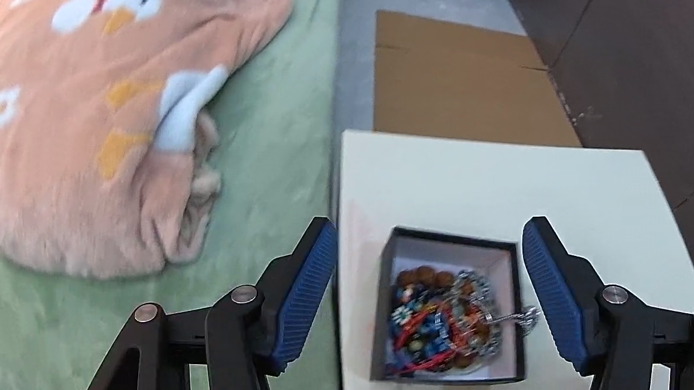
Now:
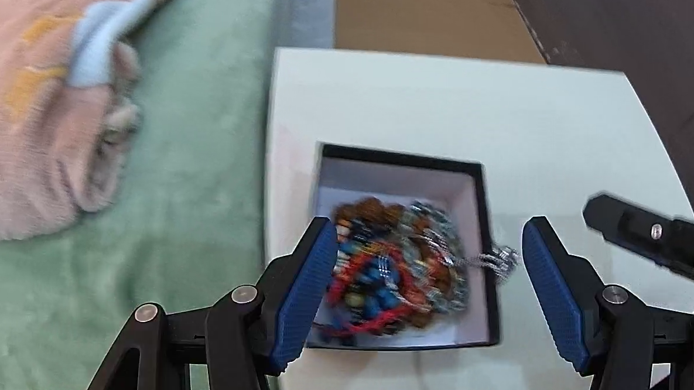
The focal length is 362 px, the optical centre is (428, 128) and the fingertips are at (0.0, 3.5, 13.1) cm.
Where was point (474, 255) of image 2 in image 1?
[507, 314]
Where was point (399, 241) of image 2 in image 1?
[449, 301]
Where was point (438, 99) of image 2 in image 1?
[481, 182]
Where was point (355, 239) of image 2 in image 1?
[417, 299]
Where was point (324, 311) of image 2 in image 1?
[390, 353]
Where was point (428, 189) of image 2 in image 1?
[473, 261]
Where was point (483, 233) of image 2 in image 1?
[515, 297]
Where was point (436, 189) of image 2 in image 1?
[479, 261]
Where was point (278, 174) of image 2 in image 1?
[348, 244]
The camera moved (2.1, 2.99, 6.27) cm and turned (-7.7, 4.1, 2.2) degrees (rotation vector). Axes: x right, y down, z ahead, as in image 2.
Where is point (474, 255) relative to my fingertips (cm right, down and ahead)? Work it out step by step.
Match in image 1: (507, 314)
Lens distortion: too large to triangulate
Depth ≈ 21.8 cm
Right of the camera ≈ 2.9 cm
Down from the camera ≈ 8.0 cm
From the fingertips = (right, down, depth) - fingertips = (2.9, 8.0, 21.8) - (0.0, 3.5, 13.1) = (2.9, 4.5, 8.7) cm
Between the fingers? no
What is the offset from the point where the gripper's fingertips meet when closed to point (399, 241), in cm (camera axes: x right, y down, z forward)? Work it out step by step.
Match in image 1: (449, 301)
Lens distortion: too large to triangulate
Depth ≈ 22.0 cm
Right of the camera ≈ -1.8 cm
Down from the camera ≈ 7.1 cm
From the fingertips = (right, down, depth) - fingertips = (-1.8, 7.1, 22.0) - (0.0, 3.5, 13.1) = (-1.8, 3.6, 8.9) cm
Between the fingers? no
